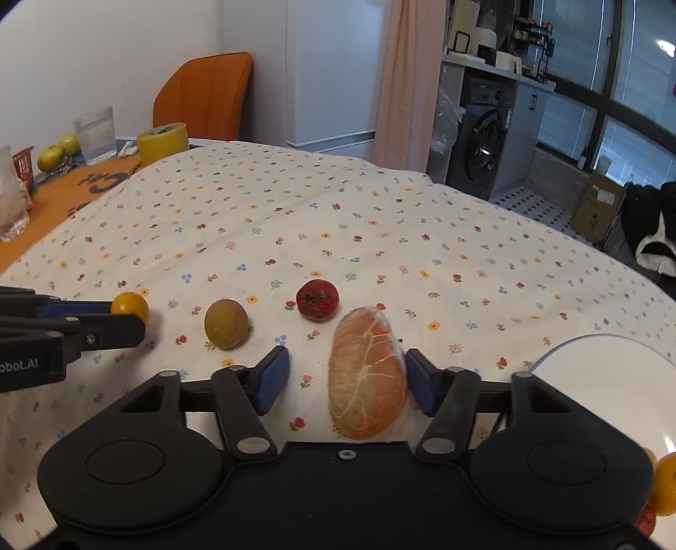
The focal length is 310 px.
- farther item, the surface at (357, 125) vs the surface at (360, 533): the surface at (357, 125)
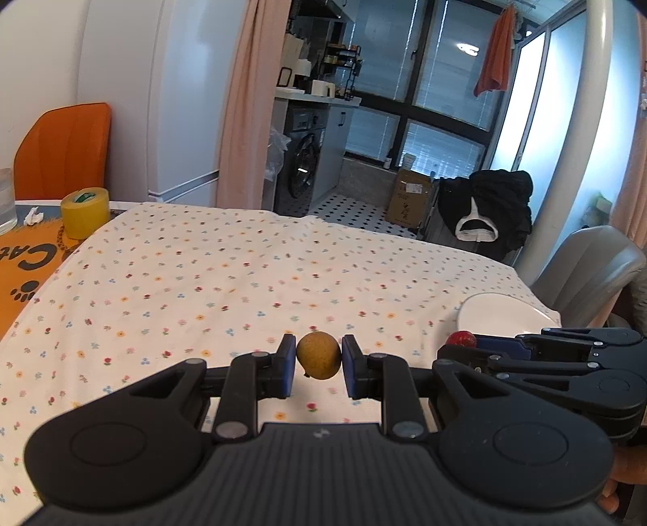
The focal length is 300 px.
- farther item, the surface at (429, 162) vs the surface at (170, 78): the surface at (429, 162)
